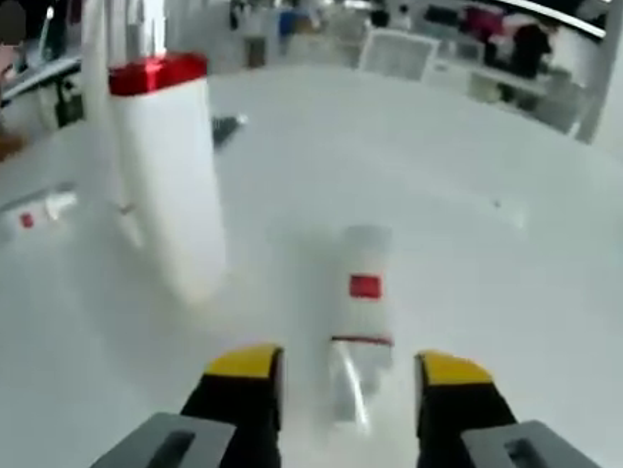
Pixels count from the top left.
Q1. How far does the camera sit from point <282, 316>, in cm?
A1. 16.5 cm from the camera.

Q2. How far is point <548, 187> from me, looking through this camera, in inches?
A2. Estimated at 11.9 in.

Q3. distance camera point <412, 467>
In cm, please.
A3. 9.8 cm or so.

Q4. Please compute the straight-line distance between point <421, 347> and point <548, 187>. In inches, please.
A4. I get 12.3 in.

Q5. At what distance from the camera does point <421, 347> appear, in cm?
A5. Around 14.8 cm.

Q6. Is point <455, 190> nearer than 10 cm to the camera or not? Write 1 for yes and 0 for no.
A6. 0

